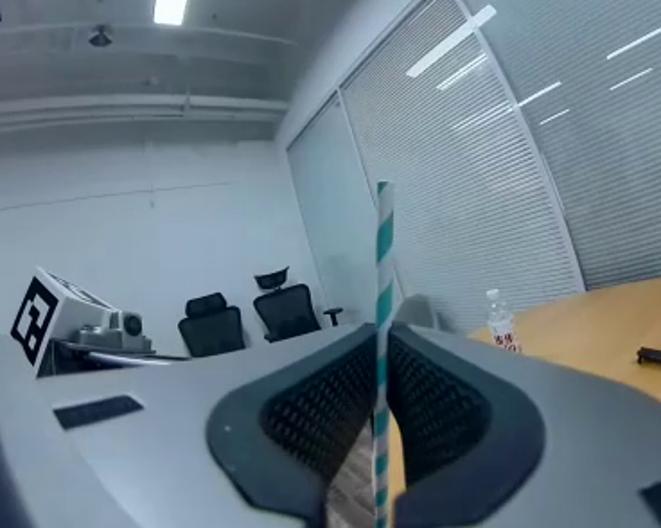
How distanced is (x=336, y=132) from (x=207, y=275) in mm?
1738

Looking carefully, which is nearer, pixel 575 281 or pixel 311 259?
pixel 575 281

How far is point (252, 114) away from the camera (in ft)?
8.092

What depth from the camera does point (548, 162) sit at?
2.718 feet

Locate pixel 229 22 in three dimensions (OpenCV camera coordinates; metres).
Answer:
(-1.174, -2.301, 2.044)

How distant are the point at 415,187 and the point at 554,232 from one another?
809 mm

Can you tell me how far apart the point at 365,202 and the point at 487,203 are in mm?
945

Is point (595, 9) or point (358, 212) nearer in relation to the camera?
point (595, 9)

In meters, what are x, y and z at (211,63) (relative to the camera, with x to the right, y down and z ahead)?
(-1.395, -2.012, 2.362)

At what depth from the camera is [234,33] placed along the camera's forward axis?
1.679 metres

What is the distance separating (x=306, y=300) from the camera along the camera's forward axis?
2672 mm

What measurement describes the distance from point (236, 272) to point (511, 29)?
2765mm

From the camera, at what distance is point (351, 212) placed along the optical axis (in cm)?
209.7

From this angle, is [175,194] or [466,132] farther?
[175,194]

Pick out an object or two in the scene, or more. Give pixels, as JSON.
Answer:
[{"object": "striped straw", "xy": [381, 277]}]

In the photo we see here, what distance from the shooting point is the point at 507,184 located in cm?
101.8

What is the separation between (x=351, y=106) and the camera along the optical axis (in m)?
1.764

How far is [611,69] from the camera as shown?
0.473 m
